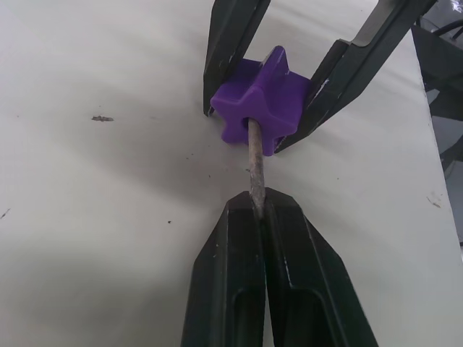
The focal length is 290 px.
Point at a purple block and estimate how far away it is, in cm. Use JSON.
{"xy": [262, 92], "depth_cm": 9.0}
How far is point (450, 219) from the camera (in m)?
0.13
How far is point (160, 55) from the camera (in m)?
0.13
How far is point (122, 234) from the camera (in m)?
0.09
